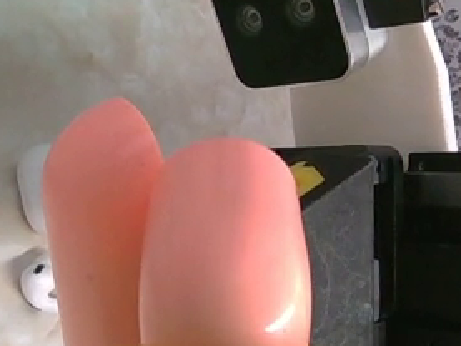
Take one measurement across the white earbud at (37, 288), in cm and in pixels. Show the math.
True span ≈ 2.1 cm
Opposite edges: (34, 263), (41, 310)
Span in the image = √((41 − 34)² + (310 − 263)²) = 48 px
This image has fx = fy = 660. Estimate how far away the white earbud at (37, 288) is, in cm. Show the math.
Depth = focal length × true span / span in the image = 660 × 2.1 / 48 = 28.9 cm
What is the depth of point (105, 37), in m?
0.394
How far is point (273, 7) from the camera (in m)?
0.178
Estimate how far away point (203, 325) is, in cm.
6.9
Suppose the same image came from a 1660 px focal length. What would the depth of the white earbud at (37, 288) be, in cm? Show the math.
Depth = focal length × true span / span in the image = 1660 × 2.1 / 48 = 72.6 cm
